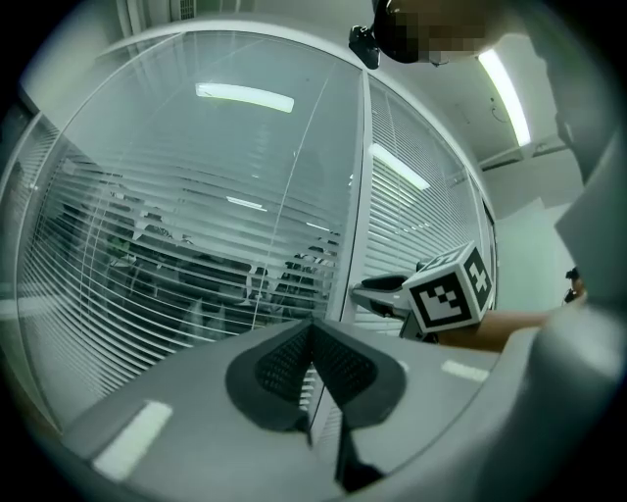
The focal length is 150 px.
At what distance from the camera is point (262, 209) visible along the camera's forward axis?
0.857 ft

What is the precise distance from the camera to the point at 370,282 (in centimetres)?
26.7

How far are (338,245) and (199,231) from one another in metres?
0.265

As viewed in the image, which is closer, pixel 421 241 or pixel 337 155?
pixel 337 155

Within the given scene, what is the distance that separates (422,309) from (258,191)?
0.310 metres

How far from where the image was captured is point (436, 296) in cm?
11.4

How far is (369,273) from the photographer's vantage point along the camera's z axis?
1.076 ft

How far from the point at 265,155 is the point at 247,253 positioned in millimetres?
209

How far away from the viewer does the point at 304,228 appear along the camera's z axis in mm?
286

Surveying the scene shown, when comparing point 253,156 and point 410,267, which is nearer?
point 253,156

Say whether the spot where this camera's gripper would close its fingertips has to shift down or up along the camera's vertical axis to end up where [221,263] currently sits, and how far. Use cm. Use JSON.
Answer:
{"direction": "up", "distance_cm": 3.0}

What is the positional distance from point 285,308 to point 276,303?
0.019 meters

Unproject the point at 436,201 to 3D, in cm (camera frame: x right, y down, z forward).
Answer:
(52.2, -20.5, 50.6)

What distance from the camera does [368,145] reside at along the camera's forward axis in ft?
1.150

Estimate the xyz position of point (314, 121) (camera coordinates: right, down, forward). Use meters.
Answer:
(0.003, -0.355, 0.332)

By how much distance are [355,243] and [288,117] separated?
0.364 m

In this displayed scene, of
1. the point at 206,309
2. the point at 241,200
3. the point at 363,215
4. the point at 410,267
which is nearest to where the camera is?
the point at 206,309

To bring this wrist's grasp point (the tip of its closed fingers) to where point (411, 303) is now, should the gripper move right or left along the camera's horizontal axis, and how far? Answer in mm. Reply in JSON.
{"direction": "right", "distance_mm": 97}

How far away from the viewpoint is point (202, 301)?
0.205 m

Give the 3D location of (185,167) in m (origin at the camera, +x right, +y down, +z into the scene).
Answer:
(-0.250, -0.161, 0.212)

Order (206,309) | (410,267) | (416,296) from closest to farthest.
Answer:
1. (416,296)
2. (206,309)
3. (410,267)

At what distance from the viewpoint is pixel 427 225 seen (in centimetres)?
44.9

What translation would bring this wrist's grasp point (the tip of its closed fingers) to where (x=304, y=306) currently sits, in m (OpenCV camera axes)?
(-0.026, 0.053, 0.157)

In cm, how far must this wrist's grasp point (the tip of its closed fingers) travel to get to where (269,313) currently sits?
16.9

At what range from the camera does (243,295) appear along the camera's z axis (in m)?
0.232

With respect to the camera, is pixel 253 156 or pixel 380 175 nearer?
pixel 253 156

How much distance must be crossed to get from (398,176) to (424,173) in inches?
9.20
